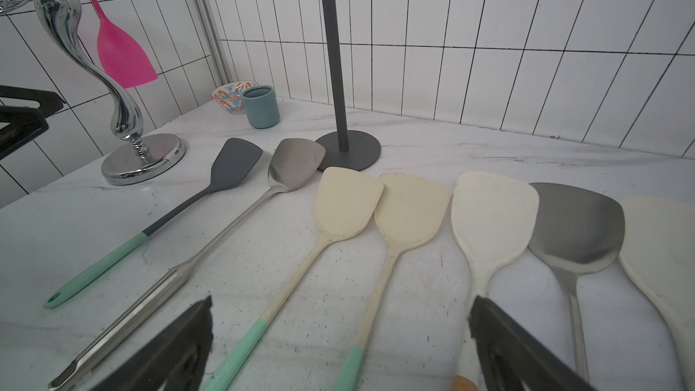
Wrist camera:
- fingertip plane to the pale spatulas at [346, 203]: 23.4cm
